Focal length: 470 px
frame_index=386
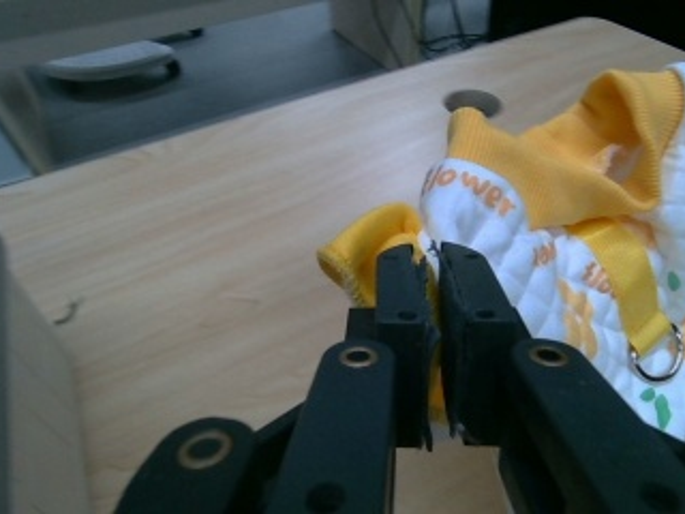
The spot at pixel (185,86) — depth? 1.568 meters
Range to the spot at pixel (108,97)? 1.548 meters
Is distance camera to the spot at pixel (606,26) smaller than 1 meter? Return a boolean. true
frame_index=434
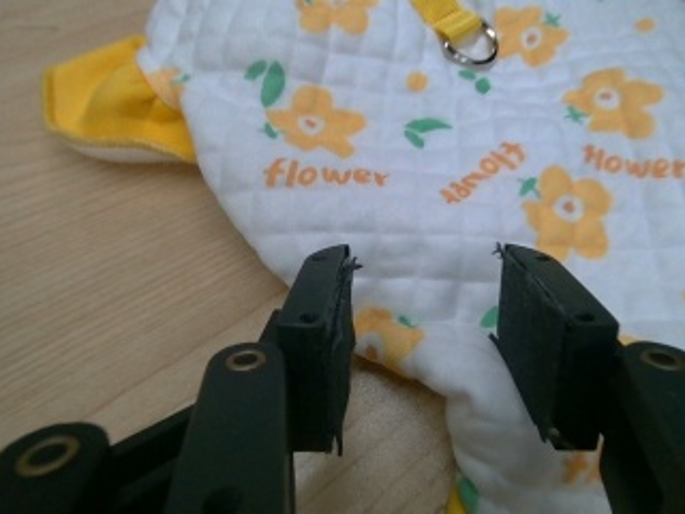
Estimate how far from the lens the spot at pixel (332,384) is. 0.075 meters
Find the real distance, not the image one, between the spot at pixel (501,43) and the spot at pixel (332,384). 0.144 meters
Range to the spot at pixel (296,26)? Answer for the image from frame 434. 0.142 meters
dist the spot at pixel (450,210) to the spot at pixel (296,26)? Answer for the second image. 0.075 meters
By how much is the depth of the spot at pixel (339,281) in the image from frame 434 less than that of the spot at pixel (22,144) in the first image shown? 1.066 meters
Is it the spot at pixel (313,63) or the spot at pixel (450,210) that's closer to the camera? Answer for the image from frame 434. the spot at pixel (450,210)
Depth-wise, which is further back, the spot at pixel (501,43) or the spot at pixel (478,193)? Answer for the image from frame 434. the spot at pixel (501,43)
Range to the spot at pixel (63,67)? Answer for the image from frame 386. 1.477 meters
